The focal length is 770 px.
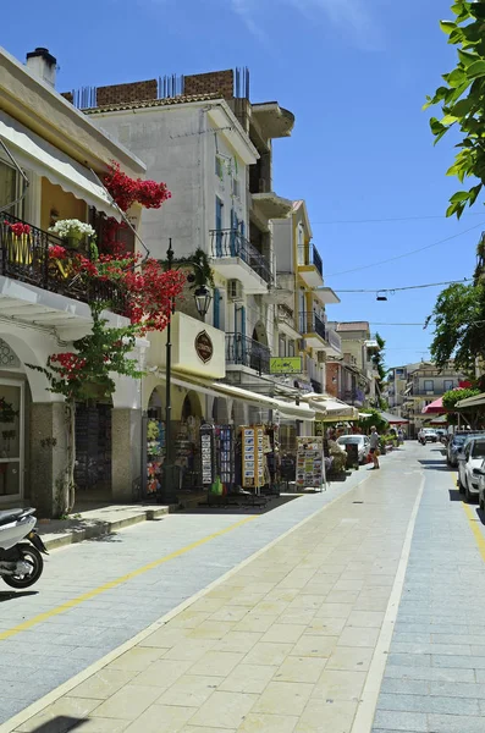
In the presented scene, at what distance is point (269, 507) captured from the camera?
1817 cm

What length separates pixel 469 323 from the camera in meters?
35.8

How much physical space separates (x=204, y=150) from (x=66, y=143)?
1006cm

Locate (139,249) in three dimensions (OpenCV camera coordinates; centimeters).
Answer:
(-255, -290, 1900)

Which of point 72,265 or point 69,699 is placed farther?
point 72,265

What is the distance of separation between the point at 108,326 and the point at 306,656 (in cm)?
998

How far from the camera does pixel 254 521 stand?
15.4 meters

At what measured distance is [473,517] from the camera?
15.5 m

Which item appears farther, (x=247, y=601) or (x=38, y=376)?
(x=38, y=376)

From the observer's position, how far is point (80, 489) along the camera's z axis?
2061 cm

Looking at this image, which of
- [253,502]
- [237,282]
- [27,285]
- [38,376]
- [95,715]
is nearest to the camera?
[95,715]

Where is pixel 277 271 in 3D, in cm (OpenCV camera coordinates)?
(192, -512, 4141)

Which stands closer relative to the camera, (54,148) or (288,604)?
(288,604)

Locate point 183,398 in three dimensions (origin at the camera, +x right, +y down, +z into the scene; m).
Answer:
(-1.82, 1.00, 23.73)

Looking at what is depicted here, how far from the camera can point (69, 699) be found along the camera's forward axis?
5.12 m

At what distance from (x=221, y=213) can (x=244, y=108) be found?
6099mm

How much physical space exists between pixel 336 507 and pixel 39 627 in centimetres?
1160

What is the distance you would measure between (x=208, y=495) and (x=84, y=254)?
660 cm

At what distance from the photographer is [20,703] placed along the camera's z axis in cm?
509

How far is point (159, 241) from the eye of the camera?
24.2 metres

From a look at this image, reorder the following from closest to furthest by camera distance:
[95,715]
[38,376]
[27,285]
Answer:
[95,715], [27,285], [38,376]

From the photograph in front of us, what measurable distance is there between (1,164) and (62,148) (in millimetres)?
1559

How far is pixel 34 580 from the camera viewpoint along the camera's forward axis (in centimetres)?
880
